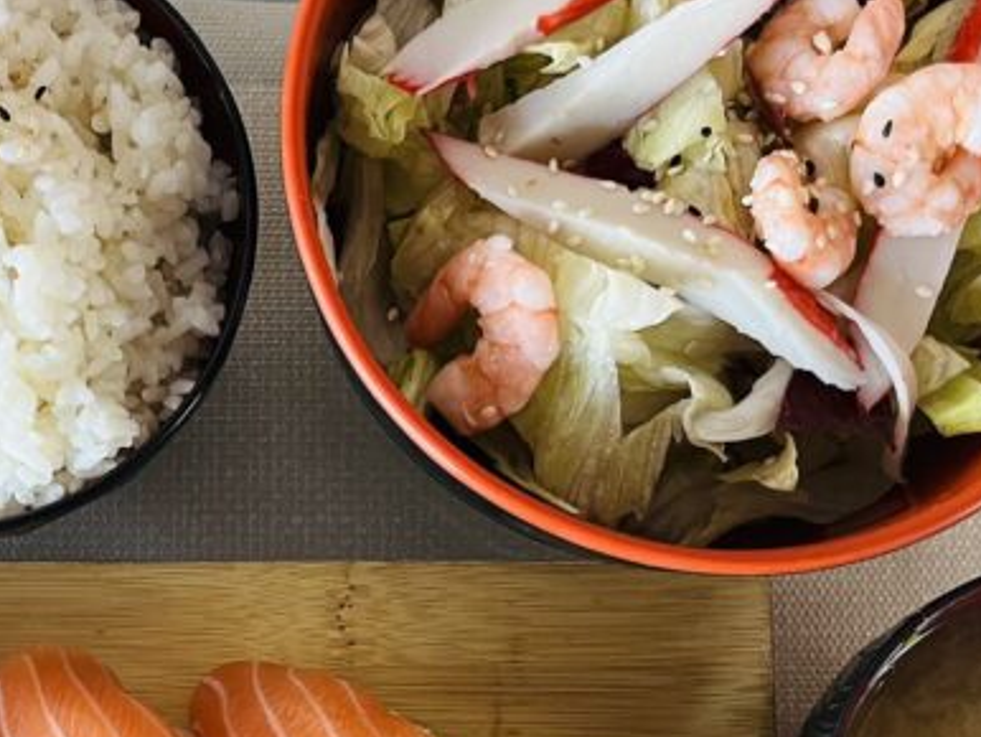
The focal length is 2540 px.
(1) Next: the surface at (288, 509) or the cooked shrimp at (499, 331), which is closer to the camera?
Solution: cooked shrimp at (499, 331)
(2) Give the depth of the surface at (773, 725) relative to the camera. [cm] Digits only.
Solution: 54.1
(3) The surface at (756, 359) closer than the surface at (250, 74)? (Y/N)
Solution: Y
(4) how far between the surface at (756, 359) and the cooked shrimp at (499, 331)
[cm] Digits only.
Solution: 5.1
